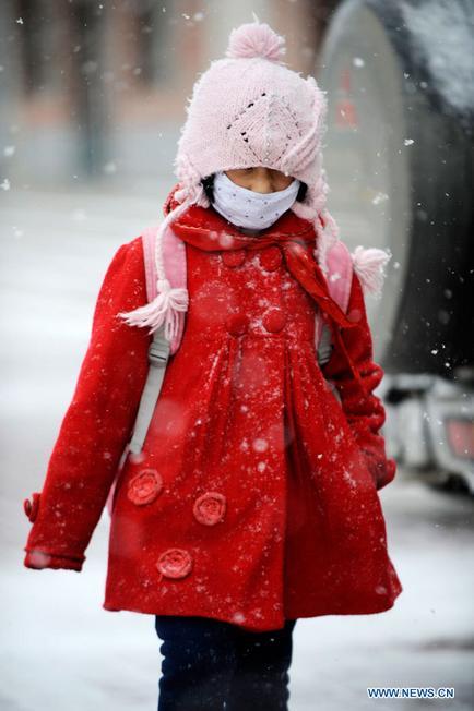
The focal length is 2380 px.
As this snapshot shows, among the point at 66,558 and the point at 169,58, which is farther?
the point at 169,58

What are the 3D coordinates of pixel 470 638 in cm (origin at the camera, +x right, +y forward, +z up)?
(69, 704, -84)

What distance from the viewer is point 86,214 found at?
8.29m

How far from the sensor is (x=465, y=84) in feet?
24.3

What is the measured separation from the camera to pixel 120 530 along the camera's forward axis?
4965 mm

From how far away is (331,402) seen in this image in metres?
5.04

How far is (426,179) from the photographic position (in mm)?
7535

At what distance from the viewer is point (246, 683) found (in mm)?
5223

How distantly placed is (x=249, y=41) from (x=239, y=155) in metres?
0.29

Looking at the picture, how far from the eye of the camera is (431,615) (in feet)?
23.6

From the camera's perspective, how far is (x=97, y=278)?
8.25 meters

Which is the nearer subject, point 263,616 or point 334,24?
point 263,616

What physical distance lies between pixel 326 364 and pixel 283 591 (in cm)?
58

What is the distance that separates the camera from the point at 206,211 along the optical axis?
197 inches

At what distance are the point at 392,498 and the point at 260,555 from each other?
347 cm

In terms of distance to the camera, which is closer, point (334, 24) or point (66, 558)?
point (66, 558)

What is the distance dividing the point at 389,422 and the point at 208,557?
12.2 feet

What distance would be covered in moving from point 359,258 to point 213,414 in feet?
1.98

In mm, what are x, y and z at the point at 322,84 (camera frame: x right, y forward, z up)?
(279, 7742, 884)

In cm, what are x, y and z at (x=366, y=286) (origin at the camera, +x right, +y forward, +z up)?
(29, 530, 15)

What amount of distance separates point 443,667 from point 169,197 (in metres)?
2.15
